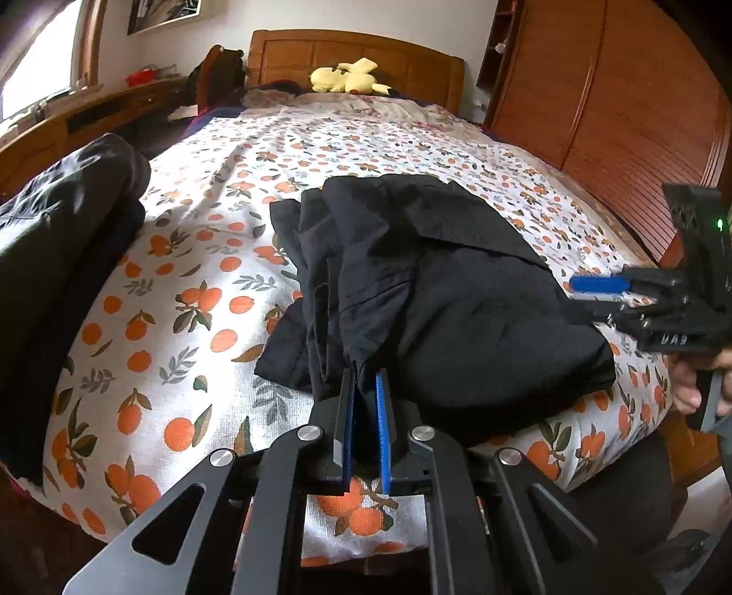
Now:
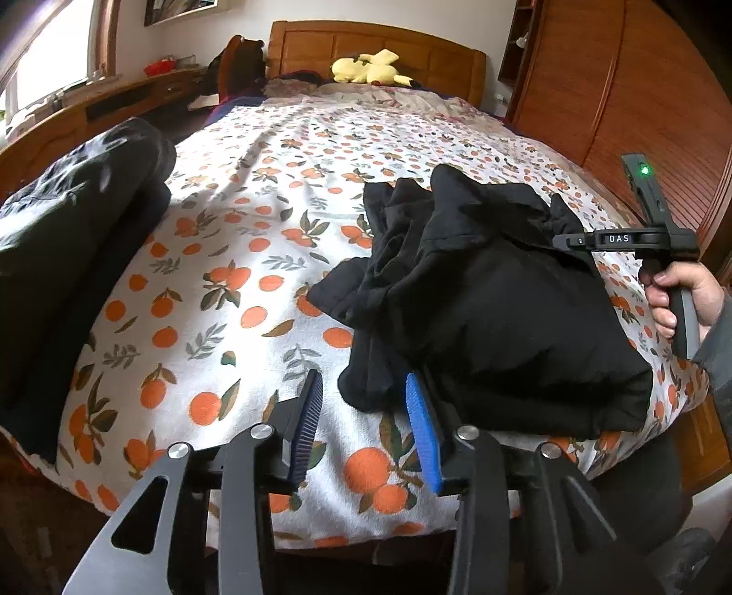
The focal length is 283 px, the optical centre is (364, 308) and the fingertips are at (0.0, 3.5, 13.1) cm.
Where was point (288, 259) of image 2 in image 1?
[259, 279]
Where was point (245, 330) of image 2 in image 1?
[216, 354]
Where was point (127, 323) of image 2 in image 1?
[103, 347]
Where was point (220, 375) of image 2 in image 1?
[192, 400]
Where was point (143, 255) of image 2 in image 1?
[118, 276]
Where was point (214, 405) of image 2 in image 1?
[188, 431]
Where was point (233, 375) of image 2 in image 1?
[204, 400]
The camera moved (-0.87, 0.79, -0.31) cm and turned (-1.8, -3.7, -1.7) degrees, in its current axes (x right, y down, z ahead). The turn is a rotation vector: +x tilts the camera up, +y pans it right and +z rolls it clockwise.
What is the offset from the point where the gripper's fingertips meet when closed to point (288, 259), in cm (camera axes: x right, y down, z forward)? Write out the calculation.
In image 1: (259, 279)
Lens distortion: small
Without the rotation = (259, 279) rotated by (1.8, 3.7, 1.7) degrees = (280, 268)
Shift in y = 268 − 259 = 9 px, too small to triangulate
Depth ≈ 24.0 cm
Right of the camera ≈ -6.7 cm
Down from the camera ≈ -4.3 cm
From the fingertips = (right, down, depth) − fingertips = (-6.7, -4.3, 24.0) − (0.0, 3.5, 13.1) = (-6.7, -7.8, 10.9) cm
Is that point where the fingertips would close? no
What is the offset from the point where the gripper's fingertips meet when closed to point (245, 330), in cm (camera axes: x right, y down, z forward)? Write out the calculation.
In image 1: (216, 354)
Lens distortion: too large to triangulate
Depth ≈ 18.0 cm
Right of the camera ≈ -8.1 cm
Down from the camera ≈ 1.5 cm
From the fingertips = (right, down, depth) − fingertips = (-8.1, 1.5, 18.0) − (0.0, 3.5, 13.1) = (-8.1, -2.0, 4.9) cm
Is that point where the fingertips would close? no
